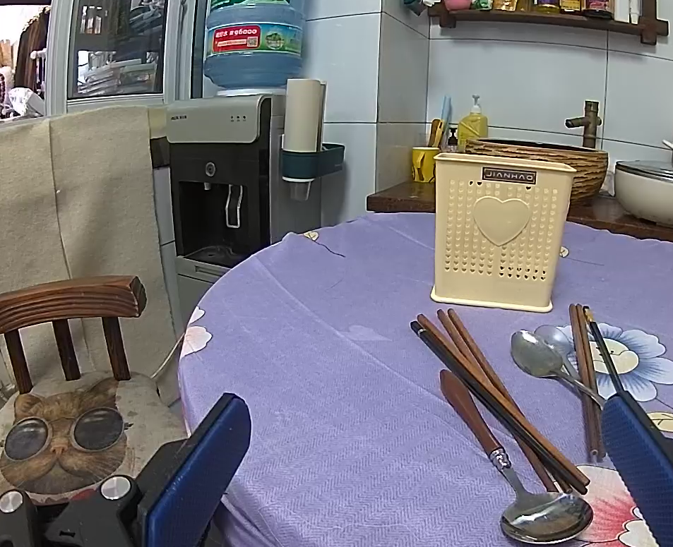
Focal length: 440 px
[request] Checking: how far is the spot at pixel column 123, row 258 from my camera right now?
A. 101.7 cm
B. 13.5 cm
C. 26.4 cm
D. 51.9 cm
[reply] A
[request] How far off is the spot at pixel column 669, row 97 from whoever took this picture?
A. 97.1 cm
B. 63.0 cm
[reply] A
[request] What distance separates the spot at pixel column 130, row 302 from the camera?
A. 48.2 cm
B. 25.8 cm
[reply] A
[request] Who's farther from the camera here, the spot at pixel column 438, row 135 or the spot at pixel column 333, row 44?
A. the spot at pixel column 333, row 44
B. the spot at pixel column 438, row 135
[reply] B
[request] How far off is the spot at pixel column 505, row 151 from whoever took this picture?
A. 59.3 cm
B. 91.5 cm
[reply] B
